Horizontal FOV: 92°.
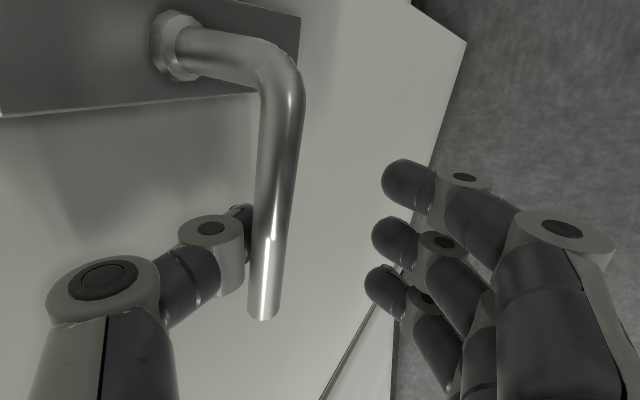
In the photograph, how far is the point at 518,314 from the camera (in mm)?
62

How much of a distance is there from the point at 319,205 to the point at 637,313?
1.202 metres

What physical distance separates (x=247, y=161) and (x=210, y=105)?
47 mm

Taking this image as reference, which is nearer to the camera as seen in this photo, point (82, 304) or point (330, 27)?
point (82, 304)

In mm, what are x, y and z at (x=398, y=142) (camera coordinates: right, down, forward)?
(139, -102, 553)

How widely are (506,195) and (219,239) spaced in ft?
3.611

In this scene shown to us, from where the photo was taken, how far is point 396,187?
0.135 metres

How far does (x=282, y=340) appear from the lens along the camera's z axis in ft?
1.192

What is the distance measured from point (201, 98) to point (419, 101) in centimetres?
52.8

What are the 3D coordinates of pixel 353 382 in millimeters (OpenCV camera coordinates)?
(99, 540, 923)

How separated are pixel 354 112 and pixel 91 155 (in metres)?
0.252

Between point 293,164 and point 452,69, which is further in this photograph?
point 452,69

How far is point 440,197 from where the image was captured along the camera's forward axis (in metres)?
0.120

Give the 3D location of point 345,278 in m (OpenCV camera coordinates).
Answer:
(0.044, 0.137, 0.543)

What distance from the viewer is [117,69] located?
107mm

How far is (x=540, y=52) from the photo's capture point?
0.852m

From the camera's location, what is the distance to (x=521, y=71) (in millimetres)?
885

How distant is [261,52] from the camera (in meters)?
0.100

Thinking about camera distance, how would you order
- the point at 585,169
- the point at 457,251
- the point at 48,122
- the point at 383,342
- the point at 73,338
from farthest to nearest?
the point at 383,342 → the point at 585,169 → the point at 457,251 → the point at 48,122 → the point at 73,338

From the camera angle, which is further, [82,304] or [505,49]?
[505,49]

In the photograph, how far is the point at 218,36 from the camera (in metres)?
0.108

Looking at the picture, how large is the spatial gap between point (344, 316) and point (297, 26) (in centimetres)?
58.6

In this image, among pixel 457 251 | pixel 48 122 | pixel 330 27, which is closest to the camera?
pixel 48 122
